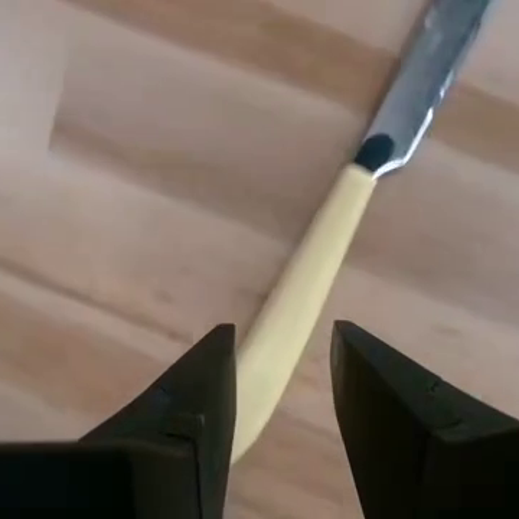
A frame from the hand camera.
Prompt: closest to fingertips? the blade seen at (424,69) / the knife handle seen at (274,343)
A) the blade B) the knife handle
Response: B)

